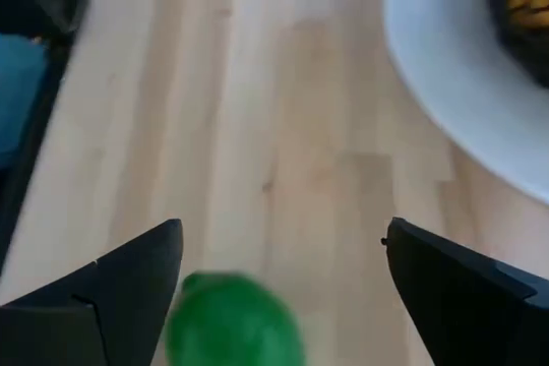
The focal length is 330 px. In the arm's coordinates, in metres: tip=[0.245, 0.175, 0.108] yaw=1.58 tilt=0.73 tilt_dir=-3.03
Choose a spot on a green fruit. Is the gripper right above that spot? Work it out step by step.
Green fruit: at (232, 320)
Spot straight below the gripper: (295, 276)
Gap right in the image ~ -0.030 m
Gap up in the image ~ -0.026 m
Image right, in the arm's axes = (cos(yaw), sin(yaw)) = (cos(1.58), sin(1.58)) = (-0.009, 1.000)
Image up, in the arm's axes = (-sin(yaw), cos(yaw)) = (-1.000, -0.009)
Move = gap right * image right + gap up * image up = -0.030 * (-0.009, 1.000) + (-0.026) * (-1.000, -0.009) = (0.026, -0.030) m
Target = tip + move = (0.245, 0.175) + (0.026, -0.030) = (0.271, 0.145) m
Length of the move = sqrt(0.026**2 + (-0.030)**2) = 0.040 m
Lined up (within 0.02 m)? 0.040 >= 0.02, so no
